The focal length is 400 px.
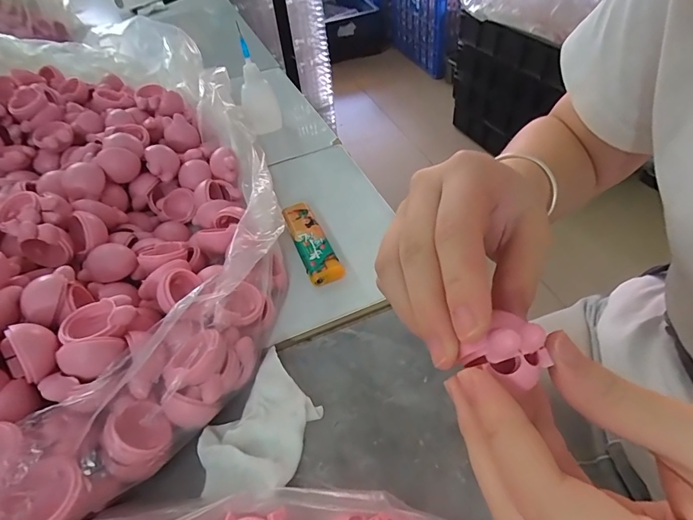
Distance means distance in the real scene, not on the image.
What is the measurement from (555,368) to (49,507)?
201mm

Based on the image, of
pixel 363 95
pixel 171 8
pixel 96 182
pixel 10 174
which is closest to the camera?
pixel 96 182

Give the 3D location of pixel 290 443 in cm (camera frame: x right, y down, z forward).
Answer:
(-2.9, 9.3, 20.4)

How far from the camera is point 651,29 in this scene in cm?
24.3

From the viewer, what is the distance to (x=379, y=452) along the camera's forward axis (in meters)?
0.201

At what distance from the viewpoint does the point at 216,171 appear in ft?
1.069

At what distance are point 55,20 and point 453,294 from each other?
907 mm

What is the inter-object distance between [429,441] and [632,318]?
10.65 inches

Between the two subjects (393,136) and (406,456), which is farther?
(393,136)

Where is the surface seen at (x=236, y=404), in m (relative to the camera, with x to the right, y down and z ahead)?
(-0.060, 0.078, 0.218)

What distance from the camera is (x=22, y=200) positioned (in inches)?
10.20

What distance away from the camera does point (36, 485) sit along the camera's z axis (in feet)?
0.531

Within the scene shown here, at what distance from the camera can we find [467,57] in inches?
63.98

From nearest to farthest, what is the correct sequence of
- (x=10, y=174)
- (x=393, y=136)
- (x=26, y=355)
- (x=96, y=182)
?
1. (x=26, y=355)
2. (x=96, y=182)
3. (x=10, y=174)
4. (x=393, y=136)

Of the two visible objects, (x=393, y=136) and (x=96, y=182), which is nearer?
(x=96, y=182)

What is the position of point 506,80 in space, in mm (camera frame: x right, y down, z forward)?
(582, -653, 1459)

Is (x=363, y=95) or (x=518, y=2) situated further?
(x=363, y=95)

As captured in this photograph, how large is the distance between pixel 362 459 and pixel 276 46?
5.629 feet

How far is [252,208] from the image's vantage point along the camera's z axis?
11.01 inches

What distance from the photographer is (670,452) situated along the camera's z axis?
124mm

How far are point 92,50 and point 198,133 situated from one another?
244 mm

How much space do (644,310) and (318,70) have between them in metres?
1.656

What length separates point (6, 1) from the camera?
0.662 meters
